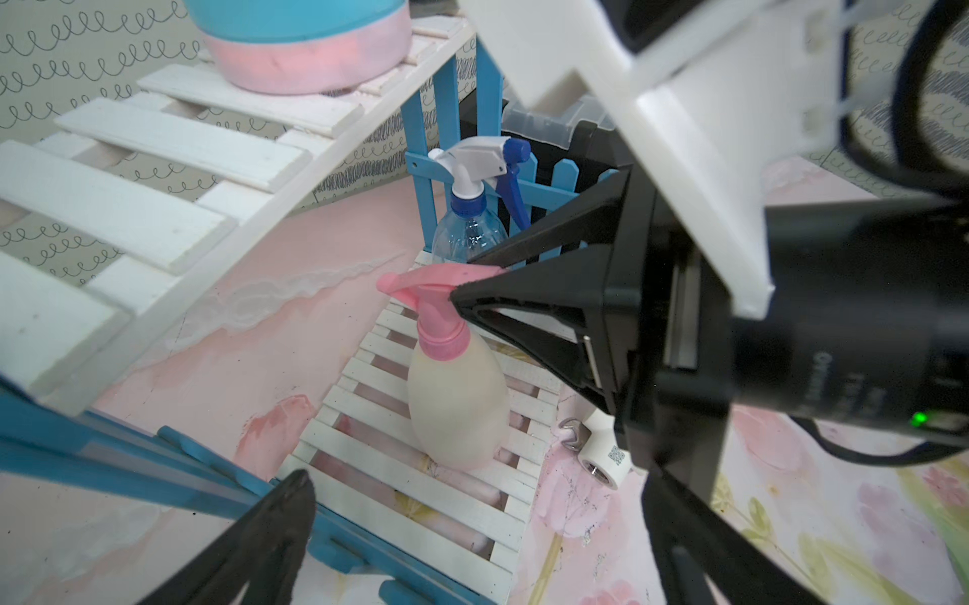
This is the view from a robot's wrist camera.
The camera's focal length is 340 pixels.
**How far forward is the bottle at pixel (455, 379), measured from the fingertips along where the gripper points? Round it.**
about 10 cm

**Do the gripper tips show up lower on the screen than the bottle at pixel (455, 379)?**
yes

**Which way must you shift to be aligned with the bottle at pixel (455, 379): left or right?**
left

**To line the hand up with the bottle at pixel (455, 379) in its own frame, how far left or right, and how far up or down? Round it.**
1 cm left and 5 cm down

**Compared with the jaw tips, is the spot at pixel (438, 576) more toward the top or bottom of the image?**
bottom

